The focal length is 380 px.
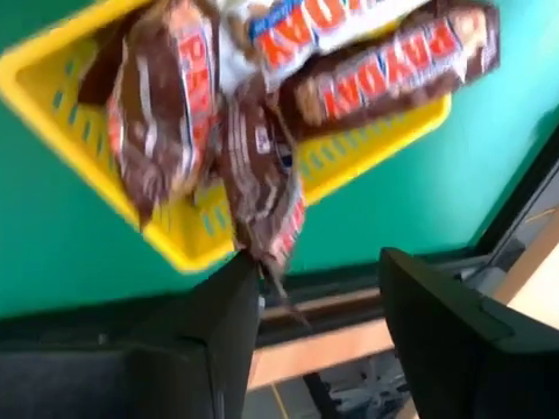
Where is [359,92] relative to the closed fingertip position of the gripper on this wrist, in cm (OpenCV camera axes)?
(2.0, -6.5, 4.0)

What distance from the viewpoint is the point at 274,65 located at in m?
0.138

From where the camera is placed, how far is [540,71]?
0.940 feet

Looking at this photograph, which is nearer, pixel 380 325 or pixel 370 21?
pixel 370 21

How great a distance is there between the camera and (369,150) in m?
0.187

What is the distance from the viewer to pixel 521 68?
0.900 feet

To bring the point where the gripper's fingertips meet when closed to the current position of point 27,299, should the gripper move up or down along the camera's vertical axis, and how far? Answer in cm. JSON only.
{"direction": "down", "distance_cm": 3.3}

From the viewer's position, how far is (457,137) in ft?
0.955

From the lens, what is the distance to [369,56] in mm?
143

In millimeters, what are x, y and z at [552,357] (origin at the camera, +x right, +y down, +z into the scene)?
(35, 19, 47)

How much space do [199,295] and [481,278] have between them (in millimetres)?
441

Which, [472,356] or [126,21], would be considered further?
[126,21]

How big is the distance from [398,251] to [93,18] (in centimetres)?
10.5

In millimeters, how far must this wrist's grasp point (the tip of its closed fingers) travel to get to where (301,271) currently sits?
202

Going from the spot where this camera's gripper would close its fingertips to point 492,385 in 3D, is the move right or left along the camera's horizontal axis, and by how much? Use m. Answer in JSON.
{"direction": "right", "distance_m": 0.022}

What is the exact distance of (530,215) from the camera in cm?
40.3

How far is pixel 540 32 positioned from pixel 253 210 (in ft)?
0.887

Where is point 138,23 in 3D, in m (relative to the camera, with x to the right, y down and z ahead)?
(-0.043, -0.057, 0.116)

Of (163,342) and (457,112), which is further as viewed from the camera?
(457,112)

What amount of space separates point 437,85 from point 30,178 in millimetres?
183

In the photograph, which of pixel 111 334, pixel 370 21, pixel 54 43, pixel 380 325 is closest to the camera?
pixel 54 43

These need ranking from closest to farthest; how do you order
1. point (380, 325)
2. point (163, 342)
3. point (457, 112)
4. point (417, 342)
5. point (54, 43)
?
point (163, 342) < point (417, 342) < point (54, 43) < point (457, 112) < point (380, 325)

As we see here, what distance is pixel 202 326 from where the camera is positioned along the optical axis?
0.064m

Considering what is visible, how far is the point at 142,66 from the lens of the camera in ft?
0.388

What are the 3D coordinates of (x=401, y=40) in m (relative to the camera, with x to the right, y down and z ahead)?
(0.045, -0.062, 0.139)

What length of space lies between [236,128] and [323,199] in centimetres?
15.0
